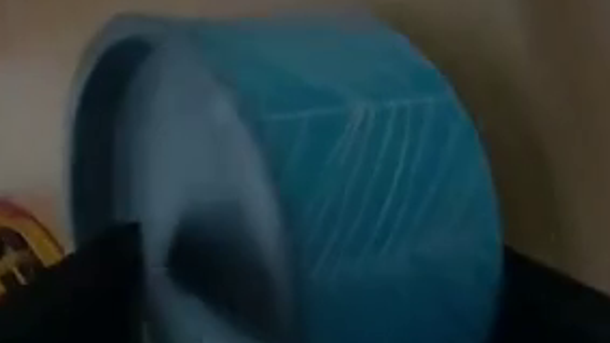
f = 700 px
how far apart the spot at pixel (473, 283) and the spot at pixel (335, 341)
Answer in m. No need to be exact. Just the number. 0.02
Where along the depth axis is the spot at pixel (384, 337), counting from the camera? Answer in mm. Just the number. 82
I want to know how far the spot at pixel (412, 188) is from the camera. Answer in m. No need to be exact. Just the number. 0.08
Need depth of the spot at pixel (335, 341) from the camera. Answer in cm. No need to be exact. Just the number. 8
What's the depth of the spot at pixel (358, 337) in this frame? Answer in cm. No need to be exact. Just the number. 8
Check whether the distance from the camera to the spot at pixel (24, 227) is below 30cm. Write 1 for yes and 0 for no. 1
